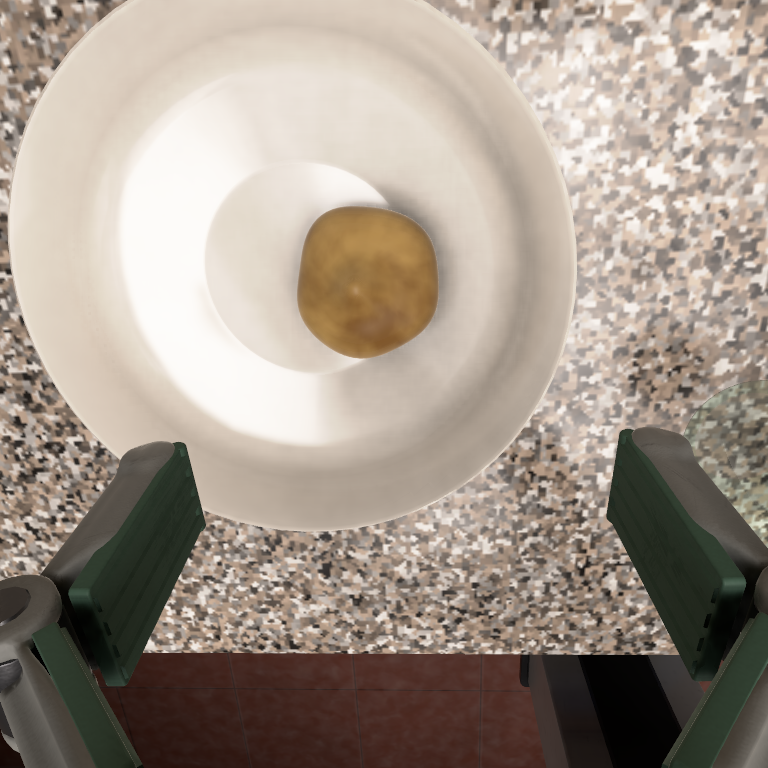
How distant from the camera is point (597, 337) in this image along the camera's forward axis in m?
0.292

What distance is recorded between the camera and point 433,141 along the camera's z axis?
247mm

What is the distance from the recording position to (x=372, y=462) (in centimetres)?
29.6

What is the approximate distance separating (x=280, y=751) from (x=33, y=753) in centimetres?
200.1

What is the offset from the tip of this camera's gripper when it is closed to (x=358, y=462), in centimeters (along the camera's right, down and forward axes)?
(-1.7, 1.9, 16.3)

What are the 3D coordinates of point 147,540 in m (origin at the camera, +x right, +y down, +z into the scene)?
(-0.046, 0.030, 0.112)

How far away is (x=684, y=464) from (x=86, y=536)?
0.113m

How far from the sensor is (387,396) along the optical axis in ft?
0.970

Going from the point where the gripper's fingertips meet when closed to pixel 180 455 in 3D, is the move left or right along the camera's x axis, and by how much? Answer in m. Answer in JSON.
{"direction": "left", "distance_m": 0.049}

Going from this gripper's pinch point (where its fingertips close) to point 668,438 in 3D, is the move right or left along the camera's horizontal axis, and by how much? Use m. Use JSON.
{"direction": "right", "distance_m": 0.055}

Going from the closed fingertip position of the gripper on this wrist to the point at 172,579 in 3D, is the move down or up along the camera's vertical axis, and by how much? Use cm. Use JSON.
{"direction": "down", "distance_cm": 1.9}

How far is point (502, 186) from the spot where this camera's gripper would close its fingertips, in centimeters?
15.8

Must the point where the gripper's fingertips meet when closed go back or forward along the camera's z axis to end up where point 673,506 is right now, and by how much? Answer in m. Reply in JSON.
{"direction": "back", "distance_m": 0.031}

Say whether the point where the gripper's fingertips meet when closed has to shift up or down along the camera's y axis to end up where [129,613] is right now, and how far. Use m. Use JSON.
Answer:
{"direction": "down", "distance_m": 0.020}

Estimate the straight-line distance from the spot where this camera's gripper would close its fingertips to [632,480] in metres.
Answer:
0.050

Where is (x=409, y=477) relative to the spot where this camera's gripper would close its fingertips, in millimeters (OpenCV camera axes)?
(8, 24, 147)

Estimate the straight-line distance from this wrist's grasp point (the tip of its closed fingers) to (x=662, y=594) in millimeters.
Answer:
58

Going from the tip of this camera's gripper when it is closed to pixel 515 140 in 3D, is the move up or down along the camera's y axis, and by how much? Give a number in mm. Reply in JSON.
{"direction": "up", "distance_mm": 115}

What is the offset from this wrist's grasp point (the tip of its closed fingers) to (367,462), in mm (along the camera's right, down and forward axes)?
(-12, 19, 162)

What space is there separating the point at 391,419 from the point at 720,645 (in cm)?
21.1
